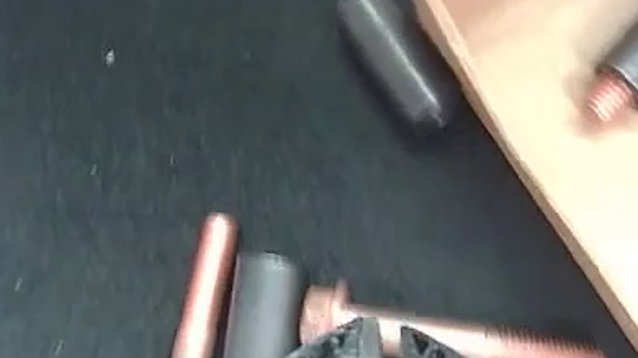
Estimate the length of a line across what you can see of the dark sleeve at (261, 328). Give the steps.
True span ≈ 1.7 cm
Opposite edges: (228, 324), (296, 334)
Span in the image = √((296 − 228)² + (334 − 324)²) = 69 px
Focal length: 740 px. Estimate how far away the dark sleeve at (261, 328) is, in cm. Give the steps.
Distance = focal length × true span ÷ span in the image = 740 × 1.7 ÷ 69 = 18.2 cm
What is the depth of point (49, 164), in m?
0.208
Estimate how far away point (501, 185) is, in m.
0.203
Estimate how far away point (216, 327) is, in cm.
19.2
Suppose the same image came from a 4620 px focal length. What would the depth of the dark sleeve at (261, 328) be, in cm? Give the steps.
Distance = focal length × true span ÷ span in the image = 4620 × 1.7 ÷ 69 = 113.8 cm
